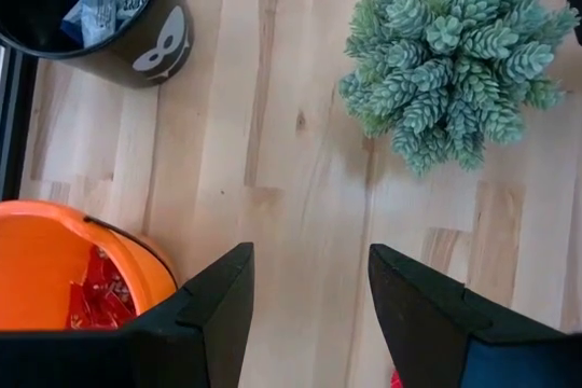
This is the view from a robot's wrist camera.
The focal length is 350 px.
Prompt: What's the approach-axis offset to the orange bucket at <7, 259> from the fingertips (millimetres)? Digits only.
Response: 128

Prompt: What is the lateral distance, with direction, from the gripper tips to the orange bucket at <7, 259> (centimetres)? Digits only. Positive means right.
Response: -21.4

